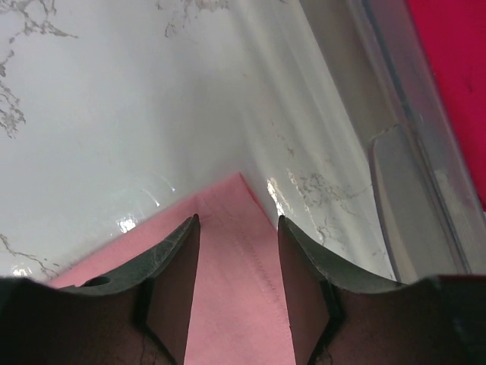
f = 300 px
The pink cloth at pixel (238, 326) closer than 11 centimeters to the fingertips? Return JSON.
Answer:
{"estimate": true}
